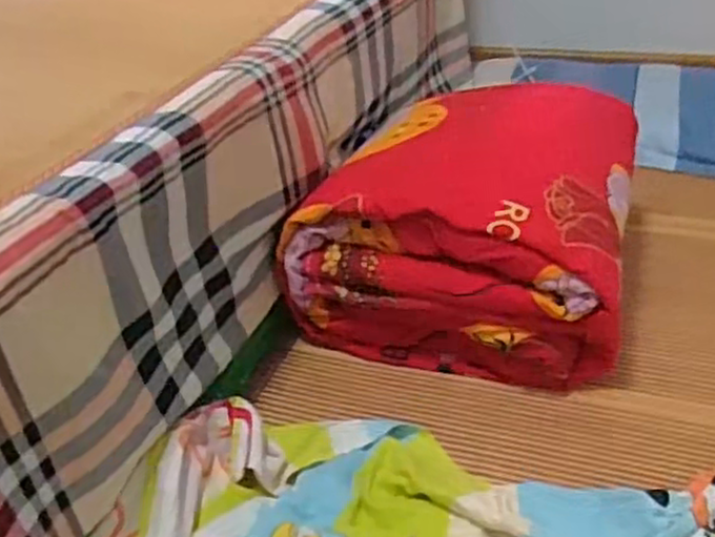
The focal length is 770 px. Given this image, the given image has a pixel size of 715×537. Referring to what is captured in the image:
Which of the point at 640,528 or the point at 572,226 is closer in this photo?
the point at 640,528

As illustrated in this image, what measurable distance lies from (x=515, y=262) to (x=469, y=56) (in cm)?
79.6

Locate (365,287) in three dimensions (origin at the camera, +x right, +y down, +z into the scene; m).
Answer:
(0.010, 0.023, 0.939)

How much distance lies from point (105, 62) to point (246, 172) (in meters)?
0.490

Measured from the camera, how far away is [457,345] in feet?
3.128

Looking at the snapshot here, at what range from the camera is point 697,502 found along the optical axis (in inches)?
29.06

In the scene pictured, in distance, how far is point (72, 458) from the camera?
2.177 ft

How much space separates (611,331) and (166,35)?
0.879 metres

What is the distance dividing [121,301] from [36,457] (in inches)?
6.08

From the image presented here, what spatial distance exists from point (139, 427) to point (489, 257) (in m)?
0.418

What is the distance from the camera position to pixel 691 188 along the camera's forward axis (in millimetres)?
1293

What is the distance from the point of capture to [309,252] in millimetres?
958

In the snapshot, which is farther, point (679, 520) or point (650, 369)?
point (650, 369)

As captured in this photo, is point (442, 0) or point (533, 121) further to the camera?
point (442, 0)

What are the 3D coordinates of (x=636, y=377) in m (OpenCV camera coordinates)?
(0.349, 0.137, 0.965)

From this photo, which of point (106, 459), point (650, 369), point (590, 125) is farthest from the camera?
point (590, 125)

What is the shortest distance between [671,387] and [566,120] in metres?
0.396

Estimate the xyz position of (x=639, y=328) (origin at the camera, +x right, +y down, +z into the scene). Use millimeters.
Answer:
(369, 78, 1010)

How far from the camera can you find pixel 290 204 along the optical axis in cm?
96.8

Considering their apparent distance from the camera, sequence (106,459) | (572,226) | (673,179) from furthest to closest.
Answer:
(673,179)
(572,226)
(106,459)

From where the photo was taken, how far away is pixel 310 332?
1011 mm

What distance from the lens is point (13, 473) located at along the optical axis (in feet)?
1.962

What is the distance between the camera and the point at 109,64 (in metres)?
1.231
